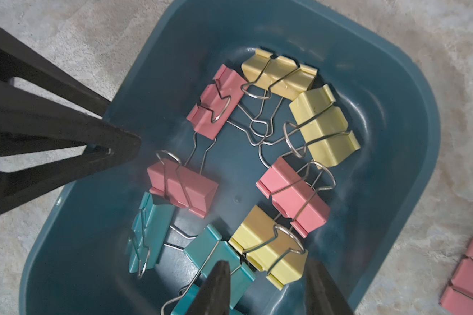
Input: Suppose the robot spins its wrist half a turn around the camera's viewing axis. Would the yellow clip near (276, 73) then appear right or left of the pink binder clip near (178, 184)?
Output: left
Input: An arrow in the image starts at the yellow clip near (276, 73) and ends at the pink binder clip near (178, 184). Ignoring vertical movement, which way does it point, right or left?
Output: left
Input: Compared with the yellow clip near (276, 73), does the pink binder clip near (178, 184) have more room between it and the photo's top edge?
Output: yes
